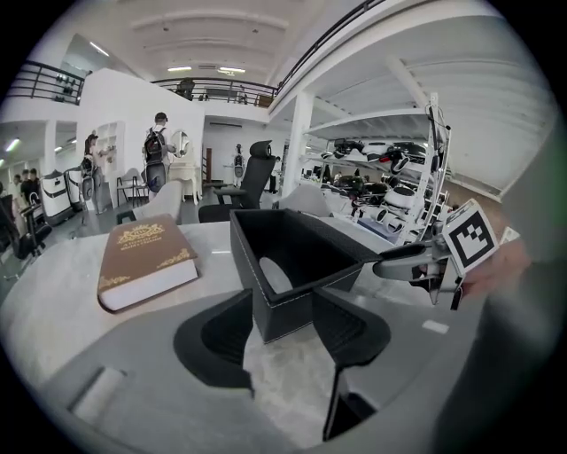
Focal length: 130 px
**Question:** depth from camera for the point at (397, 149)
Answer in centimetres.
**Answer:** about 75.7 centimetres

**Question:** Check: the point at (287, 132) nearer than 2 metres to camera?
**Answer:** no

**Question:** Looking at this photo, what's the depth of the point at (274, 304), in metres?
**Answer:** about 0.094 metres

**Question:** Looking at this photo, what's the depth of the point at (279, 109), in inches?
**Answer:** about 114.1 inches

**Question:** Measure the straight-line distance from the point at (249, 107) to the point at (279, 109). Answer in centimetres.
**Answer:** about 129.8 centimetres

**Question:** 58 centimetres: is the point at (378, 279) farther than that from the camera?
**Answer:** no

